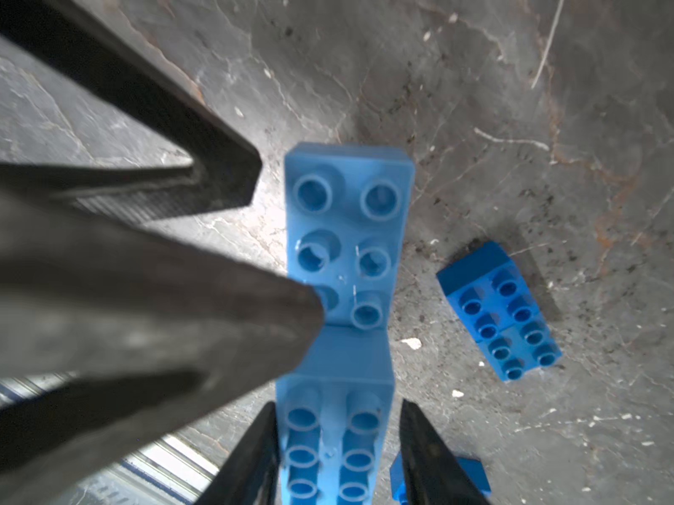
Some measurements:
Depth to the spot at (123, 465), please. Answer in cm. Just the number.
24.2
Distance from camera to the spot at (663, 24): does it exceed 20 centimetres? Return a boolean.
false
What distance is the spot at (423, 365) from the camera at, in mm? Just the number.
172
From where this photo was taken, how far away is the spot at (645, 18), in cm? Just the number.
9.5
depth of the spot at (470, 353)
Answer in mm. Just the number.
166
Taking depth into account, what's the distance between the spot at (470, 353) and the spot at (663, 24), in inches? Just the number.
6.0
